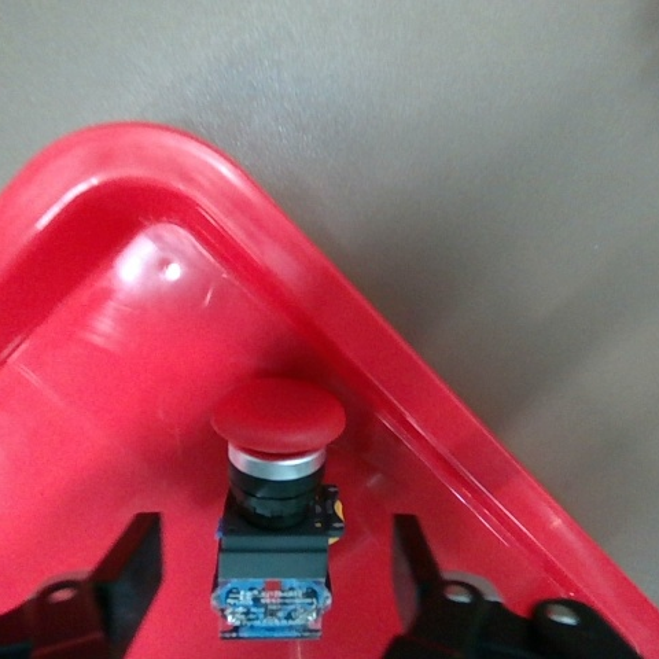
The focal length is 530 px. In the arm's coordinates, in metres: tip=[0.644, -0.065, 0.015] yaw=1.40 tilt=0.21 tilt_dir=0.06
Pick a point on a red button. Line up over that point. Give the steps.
Red button: pixel (275, 510)
Where the gripper would land: (277, 536)
Offset right in the image ≈ 0.000 m
Offset up in the image ≈ 0.016 m
Image right, in the arm's axes = (cos(yaw), sin(yaw)) = (cos(1.40), sin(1.40)) = (0.170, 0.985)
Image up, in the arm's axes = (-sin(yaw), cos(yaw)) = (-0.985, 0.170)
Move = offset right · image right + offset up · image up = 0.000 · (0.170, 0.985) + 0.016 · (-0.985, 0.170) = (-0.016, 0.003) m
Goal = tip + move = (0.644, -0.065) + (-0.016, 0.003) = (0.628, -0.062) m
Distance to move = √((-0.016)² + 0.003²) = 0.016 m
Already lined up (within 0.02 m)? 0.016 < 0.02, so yes
